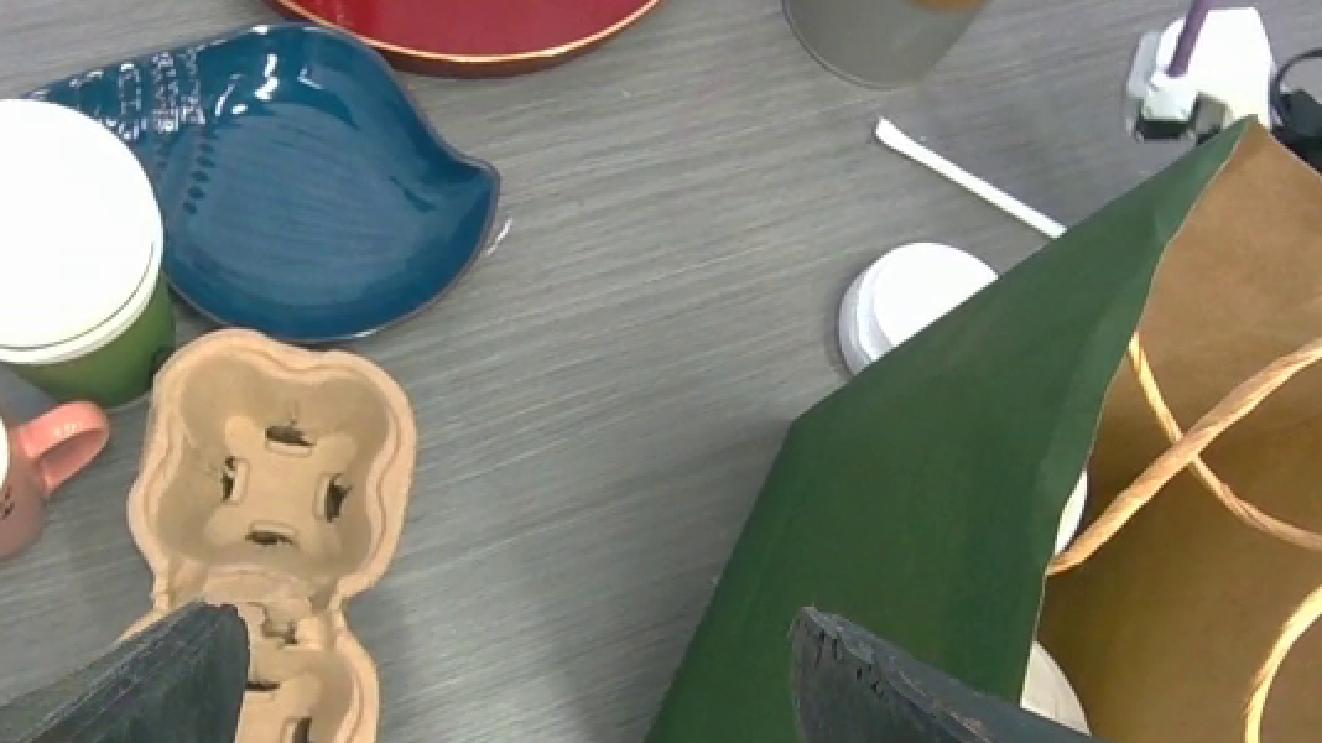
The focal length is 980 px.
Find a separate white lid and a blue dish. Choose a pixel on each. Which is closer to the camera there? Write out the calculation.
Separate white lid: pixel (16, 216), depth: about 32.8 cm
Blue dish: pixel (323, 214), depth: about 46.9 cm
Comparison: 32.8 < 46.9
Answer: separate white lid
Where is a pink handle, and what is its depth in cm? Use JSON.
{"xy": [58, 439], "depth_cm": 36.7}
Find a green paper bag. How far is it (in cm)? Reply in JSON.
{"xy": [907, 513], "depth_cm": 29.1}
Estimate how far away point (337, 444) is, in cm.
42.1
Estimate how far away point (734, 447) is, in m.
0.49
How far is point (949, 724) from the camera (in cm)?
9.5
